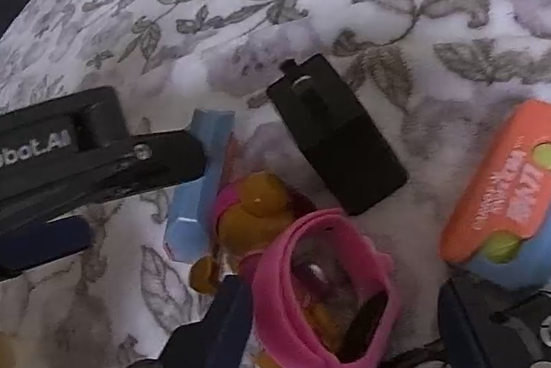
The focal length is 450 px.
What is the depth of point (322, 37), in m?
0.231
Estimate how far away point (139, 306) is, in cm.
19.7
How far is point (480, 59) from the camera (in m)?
0.191
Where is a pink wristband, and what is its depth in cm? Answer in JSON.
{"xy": [286, 336], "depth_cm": 11.6}
